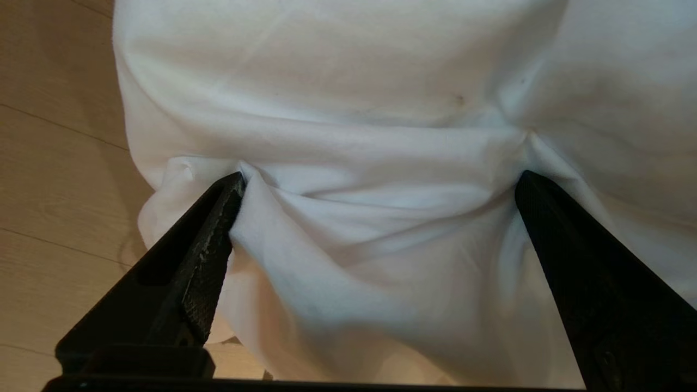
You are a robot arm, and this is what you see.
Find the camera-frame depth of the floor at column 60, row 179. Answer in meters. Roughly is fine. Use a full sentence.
Along the camera's viewing axis, the floor at column 60, row 179 is 0.61 m out.

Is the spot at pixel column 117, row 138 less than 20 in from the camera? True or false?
False.

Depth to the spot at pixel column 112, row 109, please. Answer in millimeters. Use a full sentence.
The range from the camera to the spot at pixel column 112, row 109 is 602 mm.

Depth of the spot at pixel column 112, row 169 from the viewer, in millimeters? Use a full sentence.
The spot at pixel column 112, row 169 sits 618 mm from the camera.

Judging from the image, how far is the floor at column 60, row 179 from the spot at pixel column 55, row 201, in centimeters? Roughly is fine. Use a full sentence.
The distance of the floor at column 60, row 179 from the spot at pixel column 55, row 201 is about 4 cm.

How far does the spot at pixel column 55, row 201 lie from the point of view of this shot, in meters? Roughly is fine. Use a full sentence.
Seen from the camera, the spot at pixel column 55, row 201 lies at a depth of 0.62 m.

